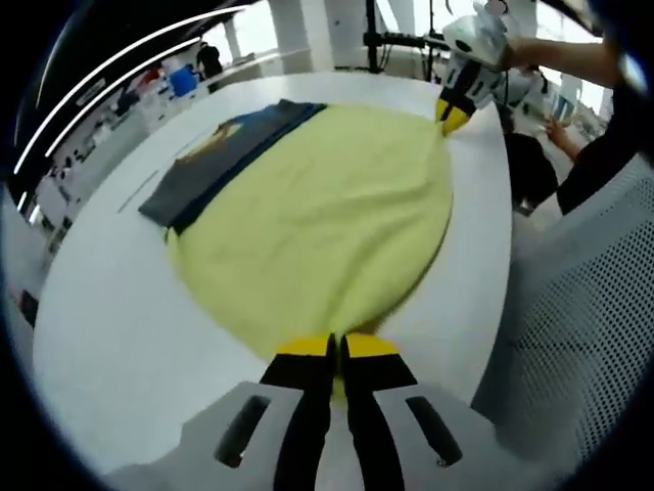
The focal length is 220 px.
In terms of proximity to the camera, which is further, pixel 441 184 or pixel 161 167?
pixel 161 167

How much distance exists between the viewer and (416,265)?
0.476 feet

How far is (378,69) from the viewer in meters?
0.65

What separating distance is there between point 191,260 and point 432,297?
8.25 inches

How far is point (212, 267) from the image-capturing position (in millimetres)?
166

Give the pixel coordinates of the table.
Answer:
[112,326]

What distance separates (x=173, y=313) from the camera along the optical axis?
14.8 centimetres

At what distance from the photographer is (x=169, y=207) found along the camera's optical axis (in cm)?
22.1

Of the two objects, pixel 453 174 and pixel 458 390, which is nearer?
pixel 458 390

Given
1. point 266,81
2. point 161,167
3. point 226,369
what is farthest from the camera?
point 266,81

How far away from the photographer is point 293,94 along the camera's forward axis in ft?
1.42

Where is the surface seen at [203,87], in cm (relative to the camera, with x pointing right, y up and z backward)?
(-141.4, 164.5, -155.1)

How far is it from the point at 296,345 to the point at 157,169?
1.554ft

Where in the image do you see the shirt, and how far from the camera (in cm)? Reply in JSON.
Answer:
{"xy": [327, 220], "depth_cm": 17.9}

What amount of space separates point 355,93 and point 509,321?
474 millimetres

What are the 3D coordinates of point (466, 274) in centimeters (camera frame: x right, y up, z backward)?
(9.6, -2.5, -13.8)

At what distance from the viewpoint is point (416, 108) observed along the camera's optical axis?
0.32 m

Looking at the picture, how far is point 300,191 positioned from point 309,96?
0.34 meters

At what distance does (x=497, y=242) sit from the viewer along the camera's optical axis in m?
0.15
